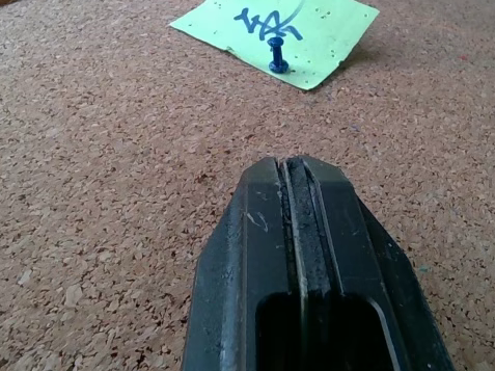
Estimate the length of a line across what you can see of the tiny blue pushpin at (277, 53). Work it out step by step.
Real span ≈ 1.4 cm
Edges: (277, 36), (278, 73)
Apparent span = sqrt((278 - 277)^2 + (73 - 36)^2) = 37 px
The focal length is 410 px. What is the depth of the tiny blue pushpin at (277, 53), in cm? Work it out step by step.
Distance = focal length * real span / apparent span = 410 * 1.4 / 37 = 15.5 cm
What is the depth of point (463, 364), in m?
0.085
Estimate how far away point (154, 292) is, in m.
0.092
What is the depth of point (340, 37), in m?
0.167
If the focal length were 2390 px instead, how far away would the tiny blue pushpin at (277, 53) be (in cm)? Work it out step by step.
Distance = focal length * real span / apparent span = 2390 * 1.4 / 37 = 90.4 cm
